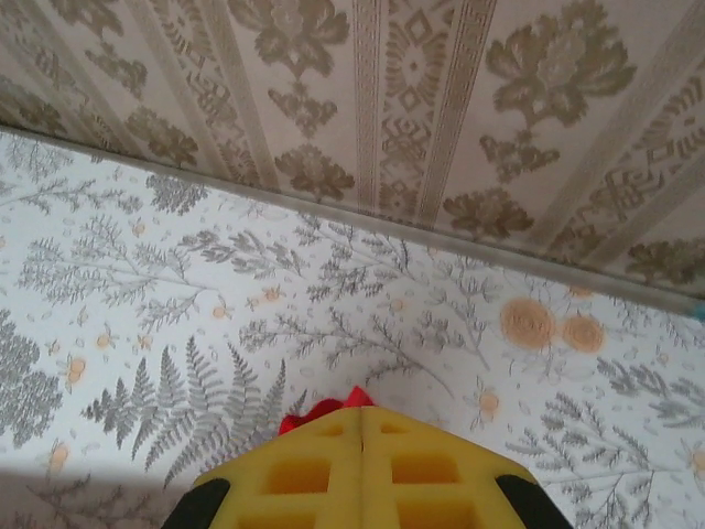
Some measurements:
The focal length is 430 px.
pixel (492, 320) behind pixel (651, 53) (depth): 13 cm
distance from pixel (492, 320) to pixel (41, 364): 34 cm
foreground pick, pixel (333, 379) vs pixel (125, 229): pixel (333, 379)
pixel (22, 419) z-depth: 30 cm
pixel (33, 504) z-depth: 28 cm
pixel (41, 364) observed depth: 32 cm
